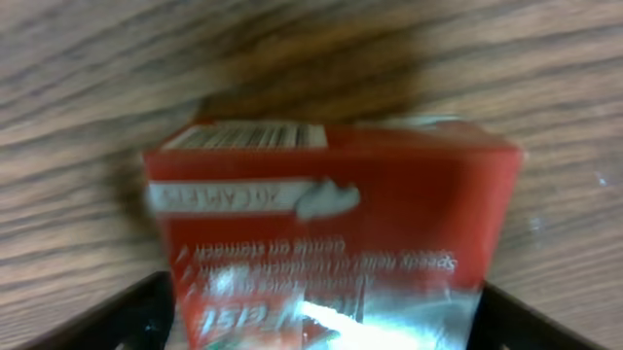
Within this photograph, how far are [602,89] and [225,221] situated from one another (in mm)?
100

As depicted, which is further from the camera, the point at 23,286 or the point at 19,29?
the point at 23,286

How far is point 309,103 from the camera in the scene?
82 millimetres

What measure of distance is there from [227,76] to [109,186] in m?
0.048

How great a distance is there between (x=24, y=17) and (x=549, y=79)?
128 millimetres

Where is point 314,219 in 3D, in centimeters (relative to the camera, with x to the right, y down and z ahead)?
(0.1, 0.9, 6.2)

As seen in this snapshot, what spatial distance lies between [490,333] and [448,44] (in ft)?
0.224

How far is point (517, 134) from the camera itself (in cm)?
8.6

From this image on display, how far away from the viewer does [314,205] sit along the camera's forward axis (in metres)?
0.060

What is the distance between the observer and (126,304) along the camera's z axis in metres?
0.070

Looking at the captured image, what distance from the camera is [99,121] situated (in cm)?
8.2

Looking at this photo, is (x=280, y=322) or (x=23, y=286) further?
(x=23, y=286)

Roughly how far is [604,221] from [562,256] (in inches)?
0.64

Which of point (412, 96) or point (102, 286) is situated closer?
point (412, 96)

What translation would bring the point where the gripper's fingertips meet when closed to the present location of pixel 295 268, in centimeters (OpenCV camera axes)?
(-0.3, -1.5, -2.9)

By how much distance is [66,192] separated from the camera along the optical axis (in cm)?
9.0

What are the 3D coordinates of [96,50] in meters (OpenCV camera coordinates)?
(-0.051, -0.030, 0.075)

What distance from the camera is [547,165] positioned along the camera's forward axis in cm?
9.0

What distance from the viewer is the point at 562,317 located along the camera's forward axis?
11.6 centimetres

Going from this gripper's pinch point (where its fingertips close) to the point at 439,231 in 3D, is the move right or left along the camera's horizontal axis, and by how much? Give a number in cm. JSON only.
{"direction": "right", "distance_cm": 2.7}

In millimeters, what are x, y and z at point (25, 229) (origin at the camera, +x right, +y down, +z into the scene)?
(-86, 17, 95)

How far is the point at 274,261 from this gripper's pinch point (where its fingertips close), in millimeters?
35

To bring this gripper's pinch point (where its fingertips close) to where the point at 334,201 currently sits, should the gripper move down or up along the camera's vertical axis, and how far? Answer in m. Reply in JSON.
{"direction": "up", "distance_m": 0.030}

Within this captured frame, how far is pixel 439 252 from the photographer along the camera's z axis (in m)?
0.066
